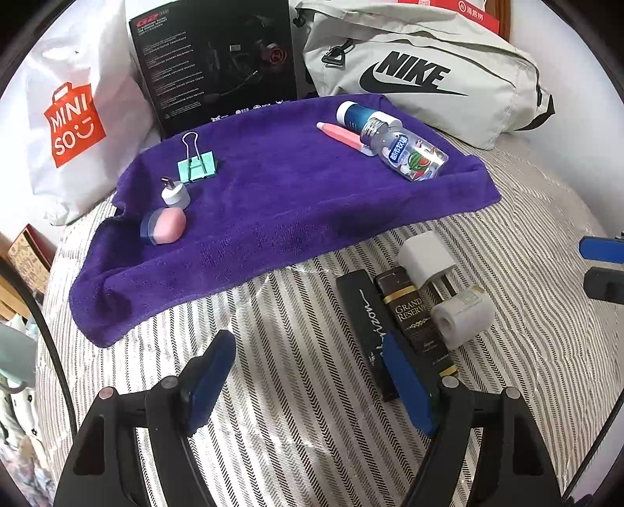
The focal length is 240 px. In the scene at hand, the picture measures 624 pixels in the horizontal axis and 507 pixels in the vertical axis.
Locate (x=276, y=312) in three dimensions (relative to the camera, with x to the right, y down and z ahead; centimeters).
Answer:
(-2.0, 2.6, 14.6)

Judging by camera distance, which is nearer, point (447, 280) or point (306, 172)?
point (447, 280)

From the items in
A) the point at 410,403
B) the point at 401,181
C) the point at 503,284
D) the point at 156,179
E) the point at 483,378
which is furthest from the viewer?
the point at 156,179

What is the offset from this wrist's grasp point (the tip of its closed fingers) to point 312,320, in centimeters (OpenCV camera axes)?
(0.3, -0.5, 1.1)

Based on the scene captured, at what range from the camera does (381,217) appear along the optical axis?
156 millimetres

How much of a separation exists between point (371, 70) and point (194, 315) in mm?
348

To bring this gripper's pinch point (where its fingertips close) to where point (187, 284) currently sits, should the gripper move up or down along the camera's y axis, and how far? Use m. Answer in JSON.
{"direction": "up", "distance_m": 0.026}

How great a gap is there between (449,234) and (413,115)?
0.21m

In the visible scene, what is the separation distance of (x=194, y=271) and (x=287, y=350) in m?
0.07

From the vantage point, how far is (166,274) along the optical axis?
131 millimetres

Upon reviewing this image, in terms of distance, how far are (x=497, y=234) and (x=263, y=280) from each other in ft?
0.68

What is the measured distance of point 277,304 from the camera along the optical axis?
14.9cm

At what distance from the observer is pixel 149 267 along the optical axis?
0.13 metres

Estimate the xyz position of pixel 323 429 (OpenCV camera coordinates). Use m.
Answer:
(0.008, 0.084, 0.107)

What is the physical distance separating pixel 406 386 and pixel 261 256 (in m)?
0.11

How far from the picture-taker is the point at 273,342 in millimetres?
136

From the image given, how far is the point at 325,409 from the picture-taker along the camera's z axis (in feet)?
0.37

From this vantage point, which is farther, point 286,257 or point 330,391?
point 286,257

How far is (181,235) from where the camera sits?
0.592ft

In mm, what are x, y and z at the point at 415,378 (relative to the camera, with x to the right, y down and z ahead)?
(39, 40, 76)

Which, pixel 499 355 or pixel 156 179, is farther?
pixel 156 179

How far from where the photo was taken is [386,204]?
148 millimetres

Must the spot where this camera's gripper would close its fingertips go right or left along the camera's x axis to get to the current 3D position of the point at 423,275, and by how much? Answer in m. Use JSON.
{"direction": "right", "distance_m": 0.068}

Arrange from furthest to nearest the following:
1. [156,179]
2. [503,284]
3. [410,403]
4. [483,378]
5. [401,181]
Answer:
1. [156,179]
2. [401,181]
3. [503,284]
4. [483,378]
5. [410,403]

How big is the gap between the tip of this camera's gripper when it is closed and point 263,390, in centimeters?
4.2

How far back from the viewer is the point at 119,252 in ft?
0.48

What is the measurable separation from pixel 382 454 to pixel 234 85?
1.355ft
